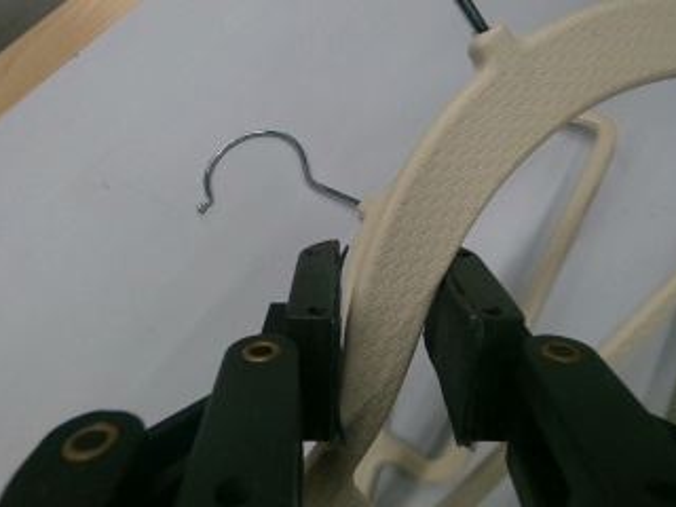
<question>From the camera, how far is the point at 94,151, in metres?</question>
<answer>0.232 m</answer>
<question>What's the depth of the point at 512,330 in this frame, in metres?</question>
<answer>0.073 m</answer>
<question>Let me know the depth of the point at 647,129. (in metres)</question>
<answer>0.180 m</answer>
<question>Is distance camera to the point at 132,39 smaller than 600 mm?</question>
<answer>Yes</answer>
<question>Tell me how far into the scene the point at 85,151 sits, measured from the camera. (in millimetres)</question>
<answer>233 mm</answer>
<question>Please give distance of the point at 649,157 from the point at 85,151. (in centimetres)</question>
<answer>25.6 cm</answer>
